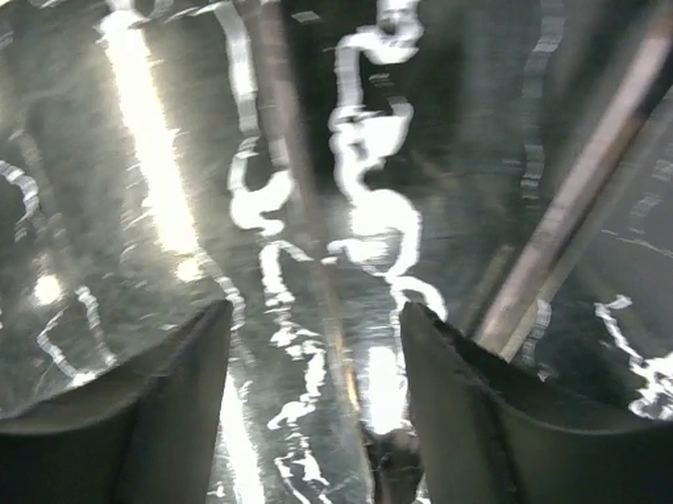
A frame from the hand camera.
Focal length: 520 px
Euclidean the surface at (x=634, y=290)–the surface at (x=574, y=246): 3.4 cm.
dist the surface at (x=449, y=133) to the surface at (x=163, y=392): 12.6 cm.
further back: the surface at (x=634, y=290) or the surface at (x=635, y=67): The surface at (x=634, y=290).
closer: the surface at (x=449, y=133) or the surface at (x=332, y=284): The surface at (x=449, y=133).
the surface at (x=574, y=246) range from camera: 19.4 cm.
